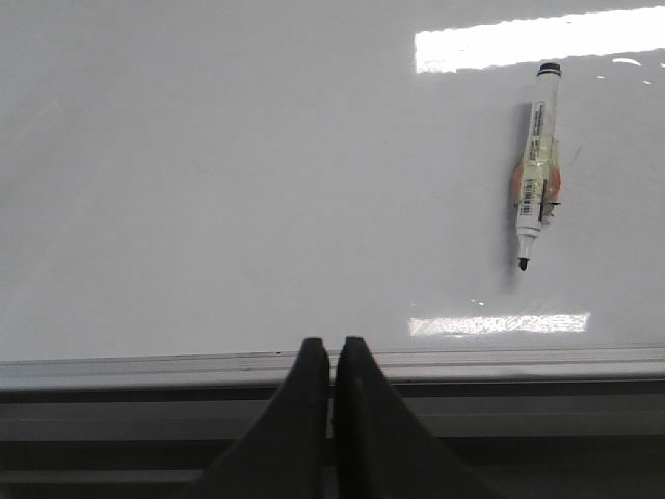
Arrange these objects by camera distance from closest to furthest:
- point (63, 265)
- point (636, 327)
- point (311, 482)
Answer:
point (311, 482) < point (636, 327) < point (63, 265)

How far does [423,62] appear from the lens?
371mm

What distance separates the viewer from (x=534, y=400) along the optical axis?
1.053ft

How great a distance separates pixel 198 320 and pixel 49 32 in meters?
0.263

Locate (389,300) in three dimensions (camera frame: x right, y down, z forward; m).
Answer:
(0.036, 0.047, 0.329)

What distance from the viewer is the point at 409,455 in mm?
71

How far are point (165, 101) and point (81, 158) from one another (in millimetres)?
73

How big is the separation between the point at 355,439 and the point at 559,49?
36.1 cm

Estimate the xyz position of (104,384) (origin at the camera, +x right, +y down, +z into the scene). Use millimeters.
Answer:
(-144, 98, 326)

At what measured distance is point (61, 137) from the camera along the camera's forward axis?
0.380m

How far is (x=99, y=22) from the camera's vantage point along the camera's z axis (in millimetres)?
405

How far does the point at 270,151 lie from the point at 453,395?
0.203m

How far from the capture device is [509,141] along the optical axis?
1.144 feet

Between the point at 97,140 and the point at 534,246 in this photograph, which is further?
the point at 97,140

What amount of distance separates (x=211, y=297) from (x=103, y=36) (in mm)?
226

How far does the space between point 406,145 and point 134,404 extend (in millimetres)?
247

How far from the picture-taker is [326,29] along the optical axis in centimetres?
38.5

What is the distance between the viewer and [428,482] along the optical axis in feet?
0.212

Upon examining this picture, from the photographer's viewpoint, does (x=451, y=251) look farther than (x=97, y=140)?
No

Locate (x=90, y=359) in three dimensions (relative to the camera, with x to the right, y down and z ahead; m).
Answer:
(-0.156, 0.084, 0.333)

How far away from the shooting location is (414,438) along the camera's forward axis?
0.076m

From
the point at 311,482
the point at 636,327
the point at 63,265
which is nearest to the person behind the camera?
the point at 311,482

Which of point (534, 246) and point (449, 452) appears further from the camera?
point (534, 246)
